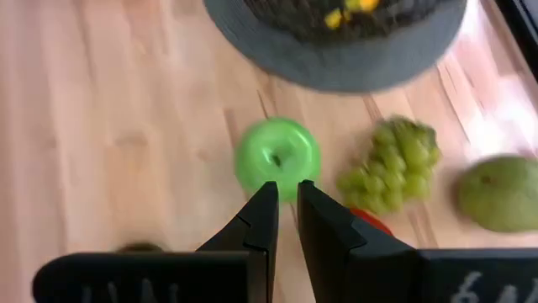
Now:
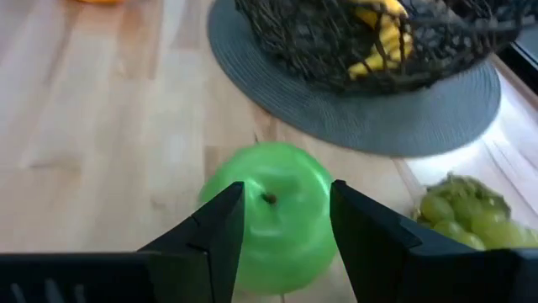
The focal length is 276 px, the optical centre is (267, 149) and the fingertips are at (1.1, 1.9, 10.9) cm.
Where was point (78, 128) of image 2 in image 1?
[131, 109]
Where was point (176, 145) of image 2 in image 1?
[203, 111]
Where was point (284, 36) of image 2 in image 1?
[275, 1]
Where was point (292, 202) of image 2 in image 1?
[290, 161]
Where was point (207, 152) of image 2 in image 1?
[226, 113]
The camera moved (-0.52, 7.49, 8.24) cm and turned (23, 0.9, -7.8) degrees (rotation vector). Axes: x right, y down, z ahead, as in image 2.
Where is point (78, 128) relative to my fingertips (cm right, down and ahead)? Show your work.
Match in image 1: (131, 109)
Lens distortion: small
Corrected for the turn = (131, 109) rotated by (-23, -0.9, 7.8) degrees = (123, 202)
Parallax in y = 202 - 128 = 74 px
Pixels from centre = 202 - 149 = 53 px
Depth = (focal length * move down - pixels from centre * move ahead) / parallax = (276 * 7.49 - 53 * 8.24) / 74 = (2067.24 - 436.72) / 74 = 1630.52 / 74 = 22.0 cm
Right of the camera = (x - centre x) * depth / focal length = (78 - 267) * 22.0 / 276 = -15.1 cm
Down from the camera = (y - centre y) * depth / focal length = (128 - 149) * 22.0 / 276 = -1.7 cm
From the fingertips = (right, down, depth) - fingertips = (-15.1, -1.7, 22.0) - (1.1, 1.9, 10.9) = (-16.2, -3.6, 11.1) cm
Would closing now pinch that exact spot? no
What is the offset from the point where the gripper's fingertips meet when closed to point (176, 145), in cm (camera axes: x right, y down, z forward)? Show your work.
Match in image 1: (203, 111)
Lens distortion: small
Corrected for the turn = (203, 111) rotated by (-23, -0.9, 7.8) degrees = (195, 214)
Parallax in y = 214 - 145 = 69 px
Pixels from centre = 214 - 149 = 65 px
Depth = (focal length * move down - pixels from centre * move ahead) / parallax = (276 * 7.49 - 65 * 8.24) / 69 = (2067.24 - 535.6) / 69 = 1531.64 / 69 = 22.2 cm
Right of the camera = (x - centre x) * depth / focal length = (176 - 267) * 22.2 / 276 = -7.3 cm
Down from the camera = (y - centre y) * depth / focal length = (145 - 149) * 22.2 / 276 = -0.3 cm
From the fingertips = (right, down, depth) - fingertips = (-7.3, -0.3, 22.2) - (1.1, 1.9, 10.9) = (-8.4, -2.2, 11.3) cm
Would closing now pinch that exact spot? no
